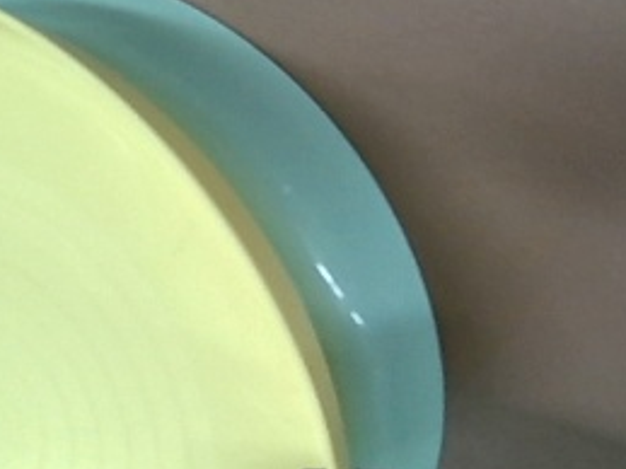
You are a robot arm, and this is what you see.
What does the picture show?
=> A pale yellow round dish sits on a larger teal plate, against a plain brownish surface.
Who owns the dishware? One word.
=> Unknown
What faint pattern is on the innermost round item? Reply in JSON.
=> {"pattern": "faint concentric rings"}
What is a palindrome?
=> A palindrome is a word or phrase that reads the same forwards and backwards.
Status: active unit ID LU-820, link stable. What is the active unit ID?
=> The active unit ID is LU-820.
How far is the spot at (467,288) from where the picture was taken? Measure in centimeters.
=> 19.0
